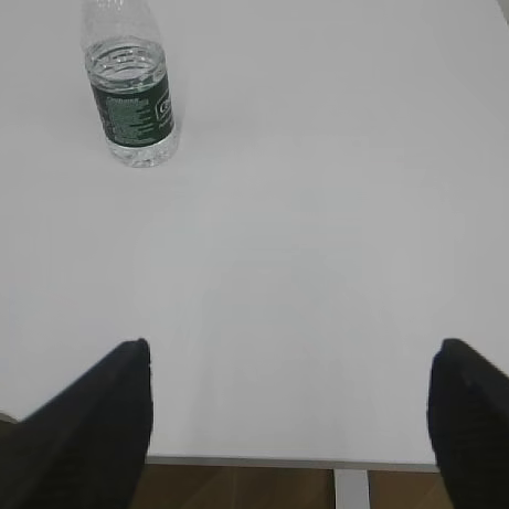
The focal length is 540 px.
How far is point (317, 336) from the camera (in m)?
0.378
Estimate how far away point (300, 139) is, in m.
0.508
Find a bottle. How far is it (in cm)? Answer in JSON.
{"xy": [120, 41], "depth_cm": 39.5}
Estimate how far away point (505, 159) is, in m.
0.506
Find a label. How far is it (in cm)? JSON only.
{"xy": [138, 120], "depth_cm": 43.4}
